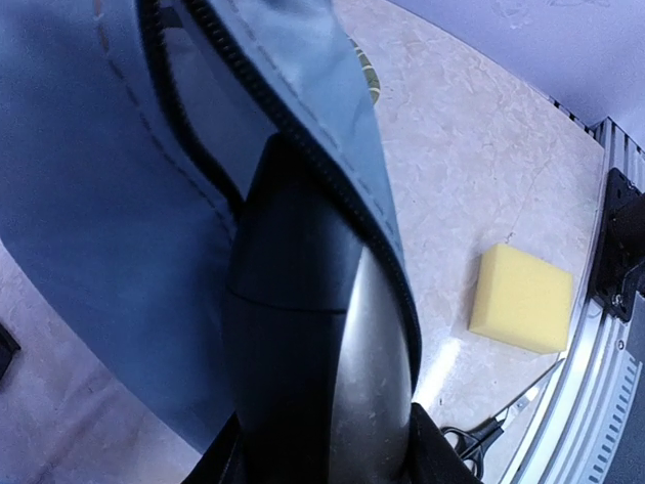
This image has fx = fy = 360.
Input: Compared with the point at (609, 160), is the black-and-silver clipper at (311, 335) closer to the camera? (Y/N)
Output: Y
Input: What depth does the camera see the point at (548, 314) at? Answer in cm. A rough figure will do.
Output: 24
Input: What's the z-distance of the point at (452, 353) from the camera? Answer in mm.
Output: 255
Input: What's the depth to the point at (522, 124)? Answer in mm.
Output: 361
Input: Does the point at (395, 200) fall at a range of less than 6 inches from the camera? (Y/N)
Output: N
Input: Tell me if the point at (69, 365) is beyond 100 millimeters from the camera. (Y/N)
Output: Y
